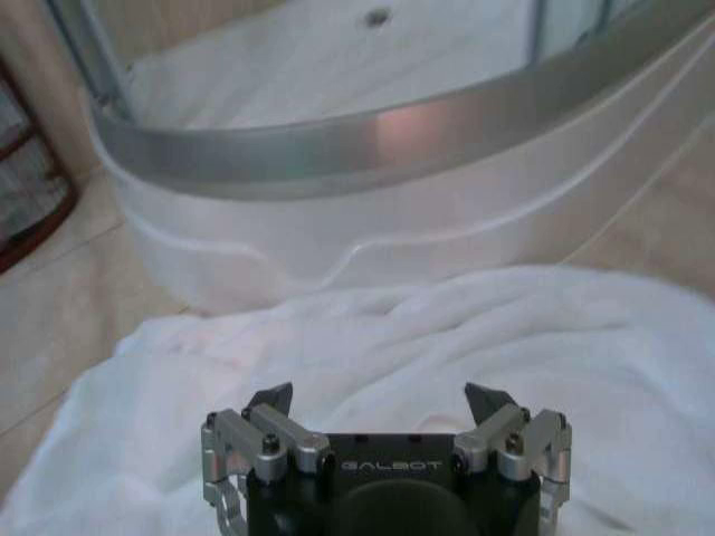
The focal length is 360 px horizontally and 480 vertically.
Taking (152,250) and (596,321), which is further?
(152,250)

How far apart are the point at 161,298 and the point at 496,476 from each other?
60.0 centimetres

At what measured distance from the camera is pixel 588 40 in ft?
1.29

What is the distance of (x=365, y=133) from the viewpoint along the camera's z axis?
35.5 centimetres

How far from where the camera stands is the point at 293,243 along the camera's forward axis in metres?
0.42

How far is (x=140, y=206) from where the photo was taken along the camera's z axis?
48.9 cm

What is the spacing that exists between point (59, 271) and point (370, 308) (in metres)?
0.64

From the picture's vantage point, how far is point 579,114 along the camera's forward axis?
414 millimetres

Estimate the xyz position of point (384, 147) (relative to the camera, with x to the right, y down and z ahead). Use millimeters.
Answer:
(20, -95, 363)

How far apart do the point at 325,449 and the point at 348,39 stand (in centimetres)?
92.0

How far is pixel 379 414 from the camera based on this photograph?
1.153 ft

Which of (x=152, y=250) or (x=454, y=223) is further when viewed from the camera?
(x=152, y=250)

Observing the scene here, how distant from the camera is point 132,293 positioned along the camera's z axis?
0.62 metres

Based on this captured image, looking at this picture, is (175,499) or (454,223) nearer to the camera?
(175,499)

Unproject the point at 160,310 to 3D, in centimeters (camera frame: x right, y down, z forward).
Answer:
(-32.5, 4.3, 57.5)

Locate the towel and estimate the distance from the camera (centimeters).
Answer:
(447,335), 38.9 centimeters

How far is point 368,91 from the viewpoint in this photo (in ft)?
2.37

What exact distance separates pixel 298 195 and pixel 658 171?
552 mm
